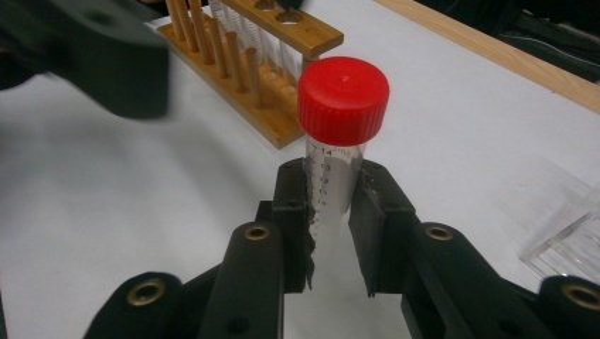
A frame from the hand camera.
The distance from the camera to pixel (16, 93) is 31.1 centimetres.
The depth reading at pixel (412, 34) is 40.5 centimetres.
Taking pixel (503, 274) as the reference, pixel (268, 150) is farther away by 6.5 centimetres.
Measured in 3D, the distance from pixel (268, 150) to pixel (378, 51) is 20.8 centimetres.
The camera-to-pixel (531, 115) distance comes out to 31.0 centimetres.
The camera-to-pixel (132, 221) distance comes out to 22.5 centimetres.
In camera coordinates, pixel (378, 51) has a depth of 37.7 centimetres.
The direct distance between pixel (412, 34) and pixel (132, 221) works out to 39.2 centimetres.
